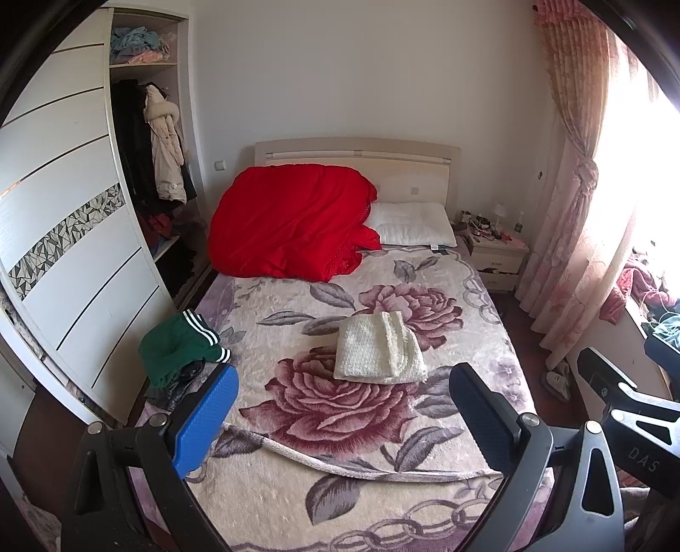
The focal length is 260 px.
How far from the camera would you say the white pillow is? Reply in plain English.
The camera is 1.46 metres from the white pillow.
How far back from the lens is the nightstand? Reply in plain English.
The depth is 1.52 metres.
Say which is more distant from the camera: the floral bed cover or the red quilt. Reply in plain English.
The red quilt is farther.
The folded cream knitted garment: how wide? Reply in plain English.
0.25 metres wide.
